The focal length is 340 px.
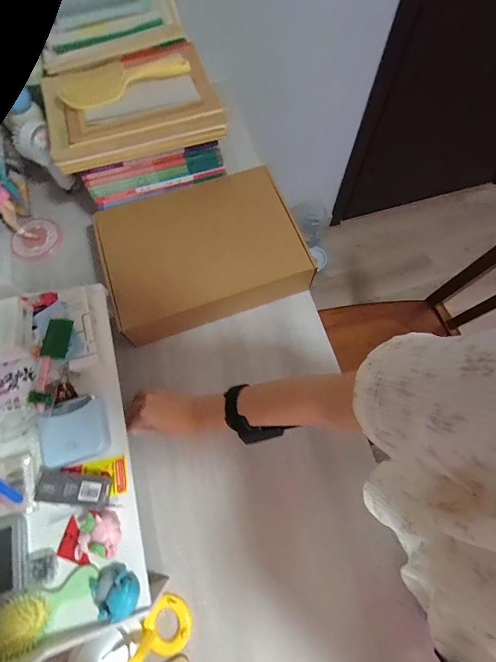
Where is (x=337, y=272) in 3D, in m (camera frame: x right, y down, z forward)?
(0.397, -0.258, 1.491)

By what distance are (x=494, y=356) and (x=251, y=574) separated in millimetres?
502

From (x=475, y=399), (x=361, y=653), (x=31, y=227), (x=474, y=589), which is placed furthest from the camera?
(x=31, y=227)

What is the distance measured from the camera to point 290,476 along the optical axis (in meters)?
0.556

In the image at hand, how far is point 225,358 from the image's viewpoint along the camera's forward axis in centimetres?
63.1

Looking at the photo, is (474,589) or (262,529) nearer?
(474,589)

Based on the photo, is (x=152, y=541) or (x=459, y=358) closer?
(x=459, y=358)

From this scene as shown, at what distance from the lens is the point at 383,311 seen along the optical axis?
3.296 feet

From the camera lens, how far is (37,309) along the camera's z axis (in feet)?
1.660

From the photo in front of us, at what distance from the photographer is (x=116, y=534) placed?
416 mm

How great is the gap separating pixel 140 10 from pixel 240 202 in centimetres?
36.7

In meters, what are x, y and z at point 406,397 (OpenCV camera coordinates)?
(0.125, 0.052, 0.265)

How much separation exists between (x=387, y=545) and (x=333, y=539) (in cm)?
8.2

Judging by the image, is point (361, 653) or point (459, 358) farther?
point (361, 653)

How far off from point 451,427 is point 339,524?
1.289 feet

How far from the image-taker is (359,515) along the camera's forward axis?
21.16 inches

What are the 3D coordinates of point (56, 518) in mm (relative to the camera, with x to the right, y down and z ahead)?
(-254, 249, 447)

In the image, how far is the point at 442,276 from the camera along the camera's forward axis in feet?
4.725

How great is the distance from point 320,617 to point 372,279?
124.3cm

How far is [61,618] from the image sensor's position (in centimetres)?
39.7

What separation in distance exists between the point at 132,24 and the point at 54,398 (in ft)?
2.195

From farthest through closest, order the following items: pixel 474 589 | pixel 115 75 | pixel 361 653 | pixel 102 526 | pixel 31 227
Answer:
pixel 31 227, pixel 115 75, pixel 361 653, pixel 102 526, pixel 474 589

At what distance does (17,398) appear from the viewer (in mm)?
475
